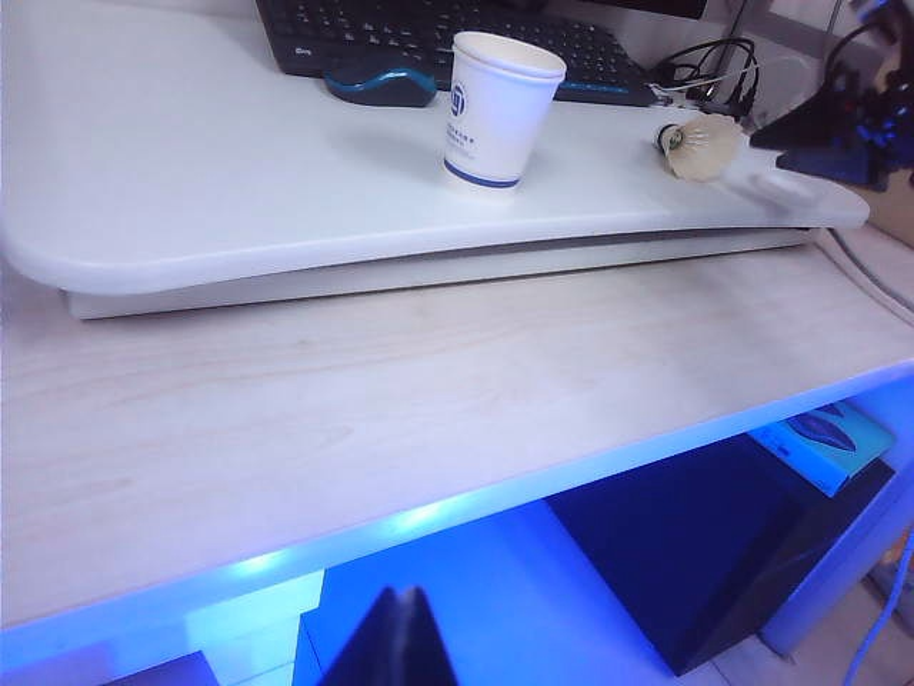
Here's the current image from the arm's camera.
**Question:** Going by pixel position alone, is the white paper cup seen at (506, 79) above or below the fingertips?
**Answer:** above

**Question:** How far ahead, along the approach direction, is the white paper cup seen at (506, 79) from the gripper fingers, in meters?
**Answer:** 0.353

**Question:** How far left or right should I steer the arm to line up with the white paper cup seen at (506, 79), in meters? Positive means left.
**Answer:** -0.028

